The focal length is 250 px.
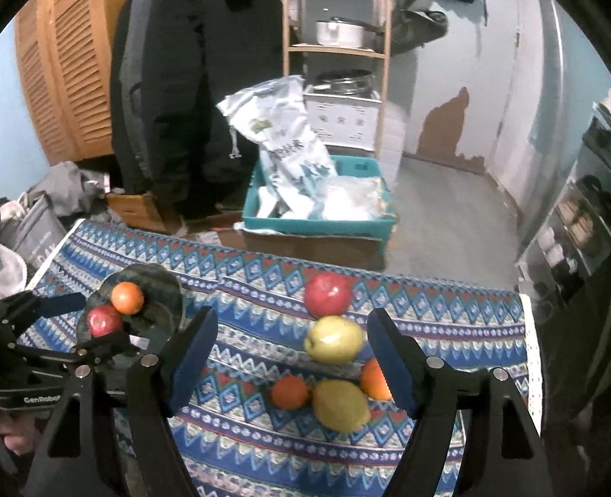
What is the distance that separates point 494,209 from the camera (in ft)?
3.87

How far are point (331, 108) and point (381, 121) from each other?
0.15 metres

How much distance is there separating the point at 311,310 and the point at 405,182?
1.20 m

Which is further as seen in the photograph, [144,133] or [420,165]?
[420,165]

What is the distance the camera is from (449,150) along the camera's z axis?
55.20 inches

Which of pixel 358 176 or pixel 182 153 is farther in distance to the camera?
pixel 358 176

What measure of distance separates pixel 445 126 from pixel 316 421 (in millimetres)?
1684

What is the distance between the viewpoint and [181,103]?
466 millimetres

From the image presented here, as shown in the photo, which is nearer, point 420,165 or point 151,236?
point 151,236

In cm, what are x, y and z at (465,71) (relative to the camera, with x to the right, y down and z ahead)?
(97.7, -104.1, 96.6)

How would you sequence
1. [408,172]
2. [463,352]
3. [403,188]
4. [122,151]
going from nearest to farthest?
[463,352]
[122,151]
[403,188]
[408,172]

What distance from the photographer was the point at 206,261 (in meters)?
0.44

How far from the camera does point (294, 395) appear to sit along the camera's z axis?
0.27 meters

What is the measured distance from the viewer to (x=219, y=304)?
14.21 inches

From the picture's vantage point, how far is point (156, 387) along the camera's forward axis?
6.1 cm

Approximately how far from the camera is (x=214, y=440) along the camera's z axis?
23.4 cm

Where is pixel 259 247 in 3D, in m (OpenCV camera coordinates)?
(-0.116, -0.002, 0.615)

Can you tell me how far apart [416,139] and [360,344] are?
1530mm

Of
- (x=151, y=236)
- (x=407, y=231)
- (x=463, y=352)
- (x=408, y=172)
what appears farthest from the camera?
(x=408, y=172)

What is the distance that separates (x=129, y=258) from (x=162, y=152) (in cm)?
28.4

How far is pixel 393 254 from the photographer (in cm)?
94.9

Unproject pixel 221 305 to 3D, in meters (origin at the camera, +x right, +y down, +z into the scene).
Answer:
(-0.128, 0.088, 0.360)

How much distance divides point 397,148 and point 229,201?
0.78 metres
